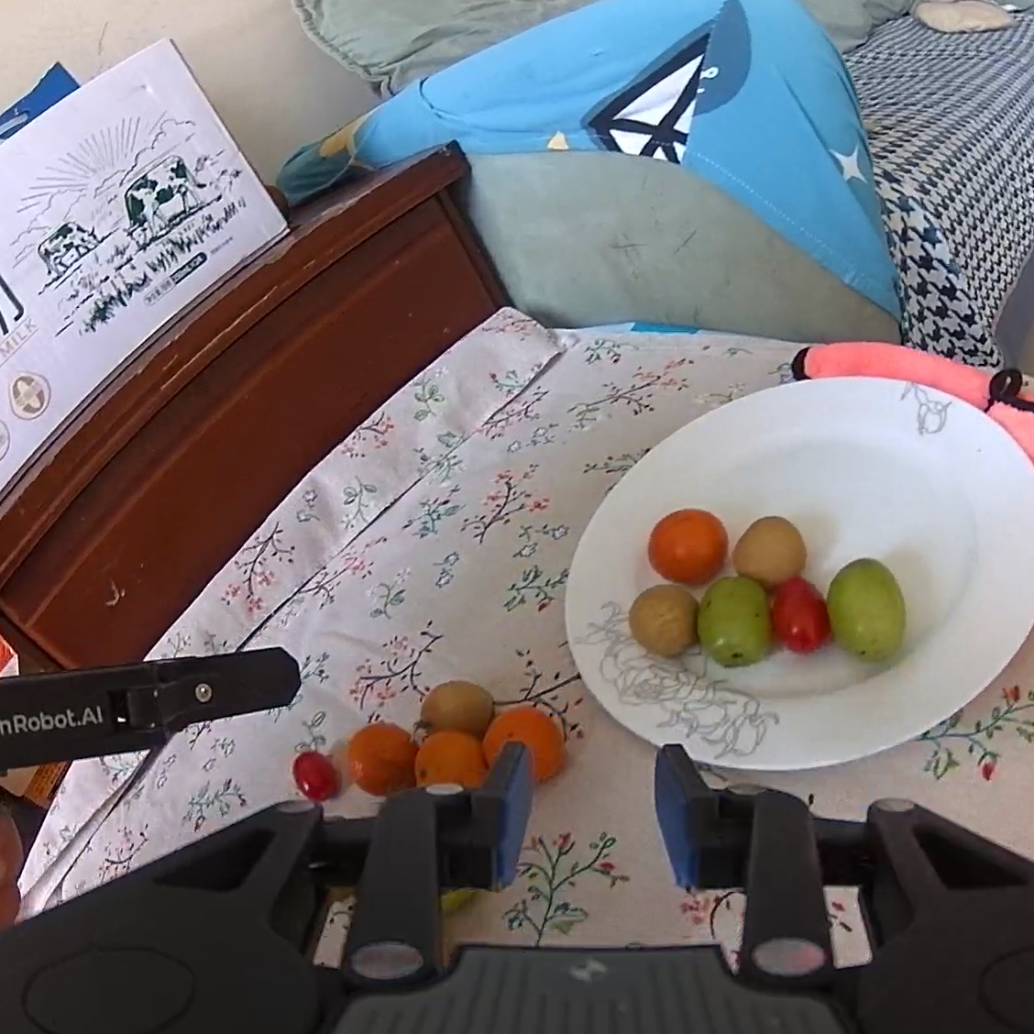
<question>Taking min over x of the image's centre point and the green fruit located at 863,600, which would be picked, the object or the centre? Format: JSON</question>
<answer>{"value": "the centre"}</answer>
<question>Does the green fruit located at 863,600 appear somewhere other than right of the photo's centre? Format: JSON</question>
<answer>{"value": "no"}</answer>
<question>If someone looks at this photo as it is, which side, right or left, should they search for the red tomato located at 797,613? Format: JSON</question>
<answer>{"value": "right"}</answer>
